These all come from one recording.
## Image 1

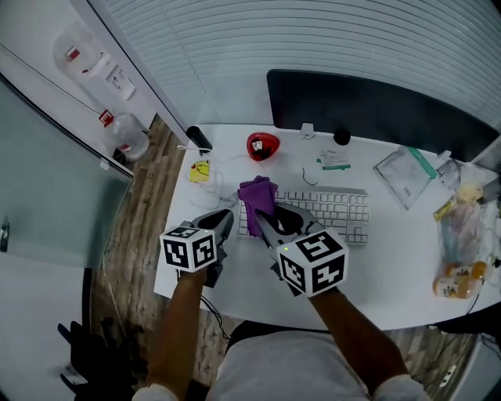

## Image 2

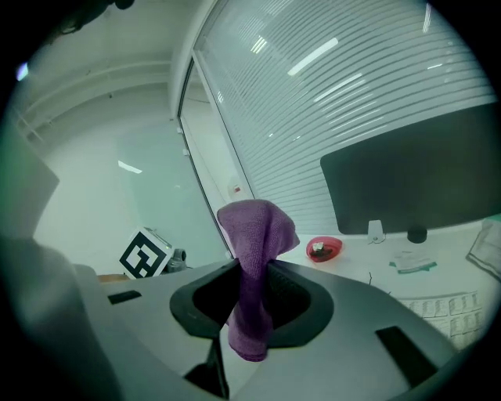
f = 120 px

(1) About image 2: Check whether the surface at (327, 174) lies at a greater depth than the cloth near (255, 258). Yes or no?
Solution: Yes
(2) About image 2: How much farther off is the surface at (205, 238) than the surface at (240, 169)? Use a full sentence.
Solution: From the viewpoint, the surface at (205, 238) is farther than the surface at (240, 169) by approximately 30.4 inches.
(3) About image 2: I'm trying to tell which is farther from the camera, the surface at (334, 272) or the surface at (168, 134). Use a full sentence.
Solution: From the camera's viewpoint, the farther of the surface at (334, 272) and the surface at (168, 134) is the surface at (168, 134).
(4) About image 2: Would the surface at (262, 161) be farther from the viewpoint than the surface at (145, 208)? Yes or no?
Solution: No
